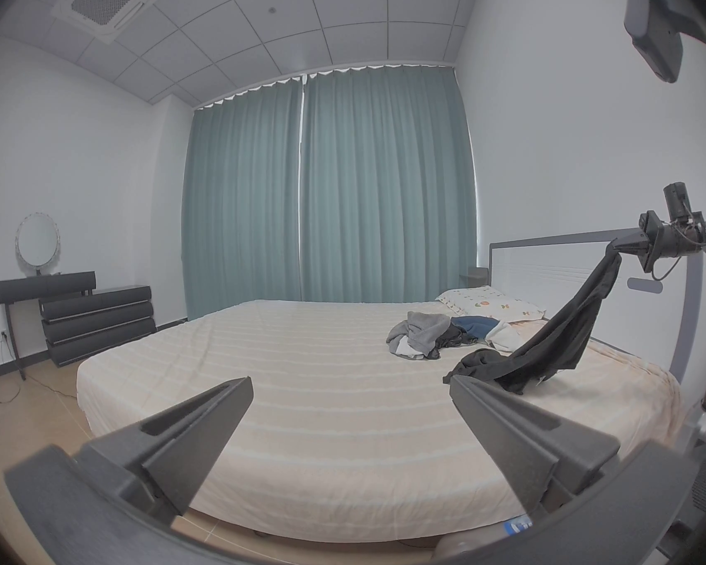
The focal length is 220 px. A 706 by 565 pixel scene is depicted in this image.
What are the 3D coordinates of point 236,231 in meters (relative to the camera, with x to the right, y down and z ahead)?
(-1.257, -0.542, 2.107)

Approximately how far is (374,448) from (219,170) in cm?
284.2

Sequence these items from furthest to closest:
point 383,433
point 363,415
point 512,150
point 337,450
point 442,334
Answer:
1. point 512,150
2. point 442,334
3. point 363,415
4. point 383,433
5. point 337,450

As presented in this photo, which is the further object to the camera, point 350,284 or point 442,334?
point 350,284

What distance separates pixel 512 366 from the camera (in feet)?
1.358

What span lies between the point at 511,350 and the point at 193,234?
3.042 meters

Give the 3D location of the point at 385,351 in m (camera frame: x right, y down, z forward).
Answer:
(0.122, 0.259, 0.781)

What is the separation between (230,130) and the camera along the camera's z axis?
1992 millimetres

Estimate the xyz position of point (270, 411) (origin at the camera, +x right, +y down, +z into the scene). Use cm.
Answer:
(-19.3, 30.5, 44.2)

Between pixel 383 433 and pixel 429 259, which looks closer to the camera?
pixel 383 433

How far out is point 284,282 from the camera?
2.097 meters

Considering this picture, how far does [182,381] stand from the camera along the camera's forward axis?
19.85 inches

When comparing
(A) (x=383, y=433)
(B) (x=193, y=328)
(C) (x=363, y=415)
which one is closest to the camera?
(A) (x=383, y=433)

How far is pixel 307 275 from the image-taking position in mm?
2065

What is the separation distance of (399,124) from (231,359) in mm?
2311

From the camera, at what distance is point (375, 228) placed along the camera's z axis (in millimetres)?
1939

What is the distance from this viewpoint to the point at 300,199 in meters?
1.984

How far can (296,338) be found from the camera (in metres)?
0.914

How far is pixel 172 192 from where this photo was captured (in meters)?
2.000

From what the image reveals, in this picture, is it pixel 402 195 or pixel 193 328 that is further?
pixel 402 195

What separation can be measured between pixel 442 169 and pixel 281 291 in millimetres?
1980

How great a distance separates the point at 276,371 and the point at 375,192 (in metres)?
1.747

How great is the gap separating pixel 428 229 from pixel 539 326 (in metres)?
1.273
